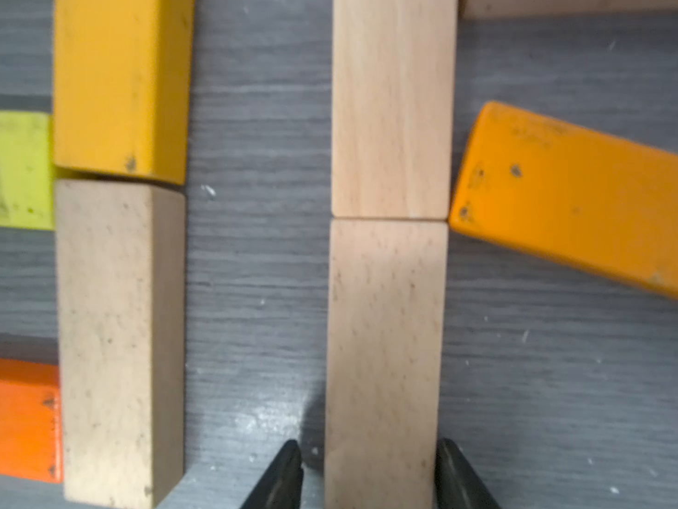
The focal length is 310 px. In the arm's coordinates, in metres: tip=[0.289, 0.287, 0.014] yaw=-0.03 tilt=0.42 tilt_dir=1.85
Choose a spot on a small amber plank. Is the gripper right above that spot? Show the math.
Small amber plank: pixel (638, 213)
Going straight down, the gripper lands at: (378, 453)
Error right in the picture ≈ 0.063 m
Error up in the picture ≈ 0.066 m
Picture right, in the arm's axes = (cos(yaw), sin(yaw)) = (cos(-0.03), sin(-0.03)) = (1.000, -0.030)
Picture up, in the arm's axes = (-sin(yaw), cos(yaw)) = (0.030, 1.000)
Move = error right × picture right + error up × picture up = 0.063 × (1.000, -0.030) + 0.066 × (0.030, 1.000) = (0.065, 0.064) m
New position = tip + move = (0.289, 0.287) + (0.065, 0.064) = (0.354, 0.351) m
Distance to move = √(0.065² + 0.064²) = 0.091 m
Lined up (within 0.02 m)? 0.091 ≥ 0.02, so no
